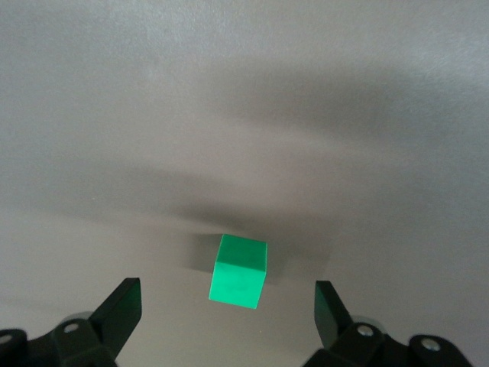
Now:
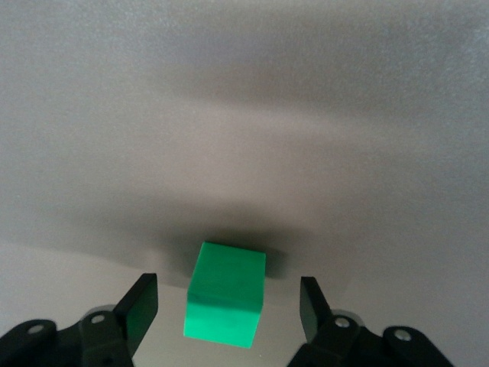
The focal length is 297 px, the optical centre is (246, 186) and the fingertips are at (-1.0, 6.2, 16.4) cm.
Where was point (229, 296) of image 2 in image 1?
[244, 266]
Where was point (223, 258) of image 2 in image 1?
[238, 244]
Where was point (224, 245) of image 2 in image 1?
[237, 237]
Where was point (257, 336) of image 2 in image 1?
[261, 301]
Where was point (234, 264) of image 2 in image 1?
[246, 248]
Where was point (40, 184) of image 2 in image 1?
[112, 191]
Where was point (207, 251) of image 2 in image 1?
[226, 240]
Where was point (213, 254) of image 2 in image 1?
[230, 241]
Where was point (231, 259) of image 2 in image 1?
[243, 245]
